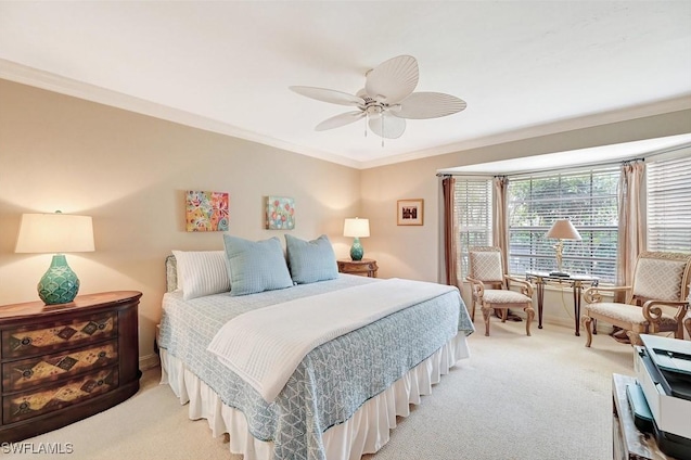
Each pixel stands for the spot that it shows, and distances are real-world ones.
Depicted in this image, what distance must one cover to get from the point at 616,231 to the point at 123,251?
564 cm

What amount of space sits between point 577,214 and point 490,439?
3546 mm

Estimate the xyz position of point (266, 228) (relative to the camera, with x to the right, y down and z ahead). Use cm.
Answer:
(-103, -2, 373)

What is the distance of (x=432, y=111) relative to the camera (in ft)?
6.85

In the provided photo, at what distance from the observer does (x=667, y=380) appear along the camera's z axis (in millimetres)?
904

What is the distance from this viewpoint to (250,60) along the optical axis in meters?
2.02

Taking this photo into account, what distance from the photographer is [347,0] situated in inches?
58.7

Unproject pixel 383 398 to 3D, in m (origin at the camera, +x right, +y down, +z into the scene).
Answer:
(0.24, 1.08, 1.84)

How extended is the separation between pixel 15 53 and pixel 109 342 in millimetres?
2107

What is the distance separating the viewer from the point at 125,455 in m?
1.69

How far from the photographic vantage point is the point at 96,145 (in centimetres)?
246

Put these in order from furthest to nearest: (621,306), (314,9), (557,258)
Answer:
(557,258), (621,306), (314,9)

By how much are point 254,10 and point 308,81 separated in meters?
0.77

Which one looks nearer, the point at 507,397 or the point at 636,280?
the point at 507,397

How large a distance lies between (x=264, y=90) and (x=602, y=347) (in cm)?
444

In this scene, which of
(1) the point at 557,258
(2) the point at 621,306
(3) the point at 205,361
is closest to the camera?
(3) the point at 205,361

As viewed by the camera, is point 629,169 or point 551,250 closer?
point 629,169

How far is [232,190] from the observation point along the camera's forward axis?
338 cm

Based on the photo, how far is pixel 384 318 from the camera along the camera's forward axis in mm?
1973

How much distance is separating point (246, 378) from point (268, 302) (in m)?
0.83

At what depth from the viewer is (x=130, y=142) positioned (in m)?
2.63

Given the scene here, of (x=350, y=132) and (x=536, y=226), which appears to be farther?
(x=536, y=226)

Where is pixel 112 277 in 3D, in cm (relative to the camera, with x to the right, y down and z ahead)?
(-205, 42, 253)
